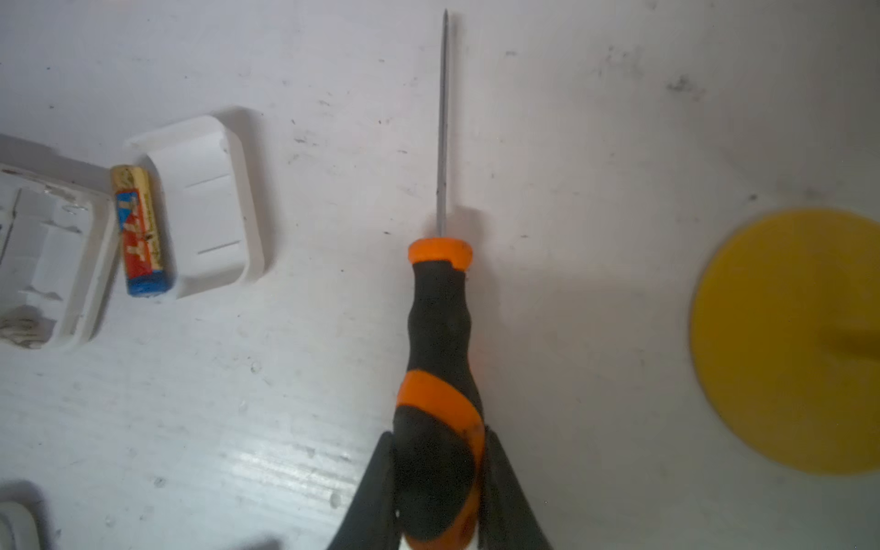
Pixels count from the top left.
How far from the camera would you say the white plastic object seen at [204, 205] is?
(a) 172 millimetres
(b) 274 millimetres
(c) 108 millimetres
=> c
